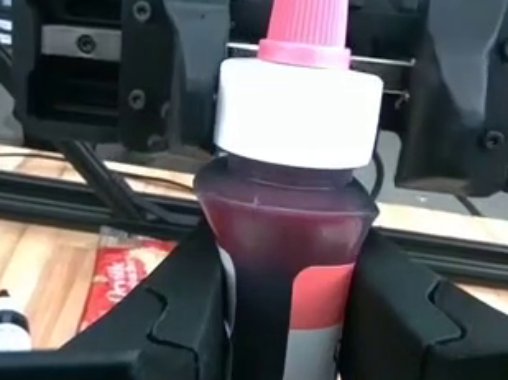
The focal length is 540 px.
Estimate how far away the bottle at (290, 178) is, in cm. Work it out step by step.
Real span: about 2.5 cm
Edges: (198, 175), (356, 181)
Span in the image = sqrt((356 - 198)^2 + (181 - 175)^2) = 158 px
Depth = focal length * real span / span in the image = 540 * 2.5 / 158 = 8.5 cm
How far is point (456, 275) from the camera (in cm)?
58.2
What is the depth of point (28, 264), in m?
0.489
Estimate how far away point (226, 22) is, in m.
0.115
